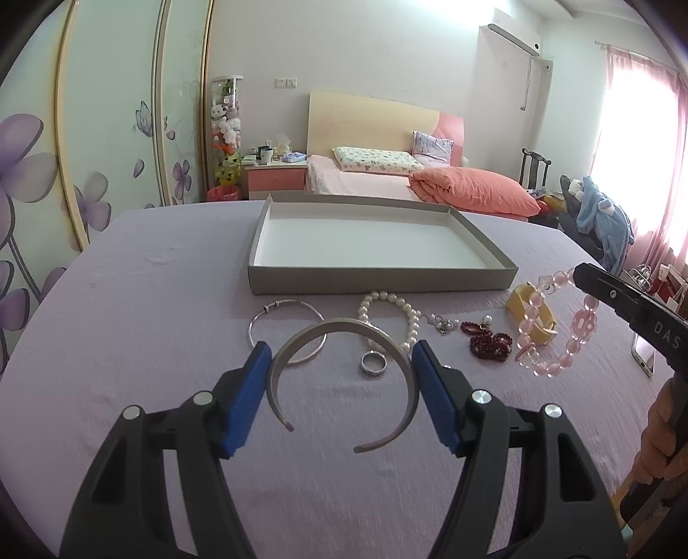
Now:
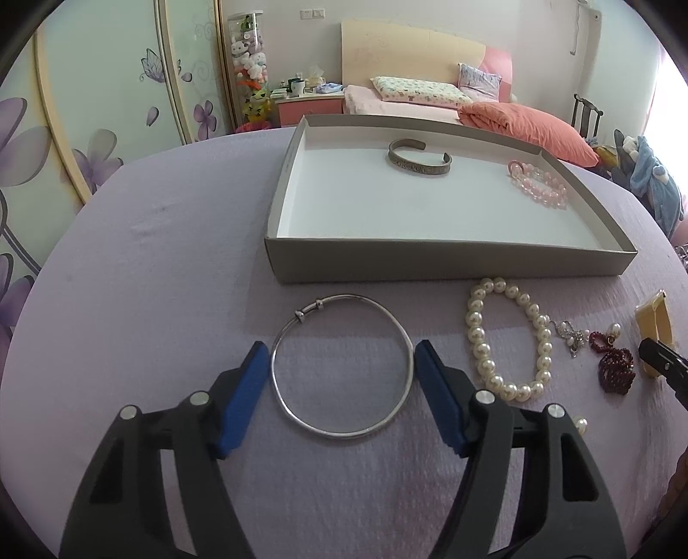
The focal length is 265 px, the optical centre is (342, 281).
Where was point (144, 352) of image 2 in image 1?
[167, 328]
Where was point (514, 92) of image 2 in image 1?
[465, 154]
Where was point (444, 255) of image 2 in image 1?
[343, 276]
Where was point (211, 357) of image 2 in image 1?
[213, 328]
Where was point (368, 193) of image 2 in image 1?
[308, 248]
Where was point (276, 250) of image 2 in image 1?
[254, 273]
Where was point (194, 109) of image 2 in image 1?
[173, 166]
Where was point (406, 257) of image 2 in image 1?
[322, 278]
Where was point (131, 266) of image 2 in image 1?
[152, 283]
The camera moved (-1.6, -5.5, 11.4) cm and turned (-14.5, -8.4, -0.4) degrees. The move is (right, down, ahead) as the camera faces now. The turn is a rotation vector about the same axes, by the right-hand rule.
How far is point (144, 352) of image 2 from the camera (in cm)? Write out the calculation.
Match in image 1: (167, 328)
Lens distortion: too large to triangulate
Estimated depth ≈ 12.1 cm
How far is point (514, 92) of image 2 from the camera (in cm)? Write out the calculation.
Match in image 1: (465, 154)
Lens distortion: too large to triangulate
Estimated depth ≈ 161.2 cm
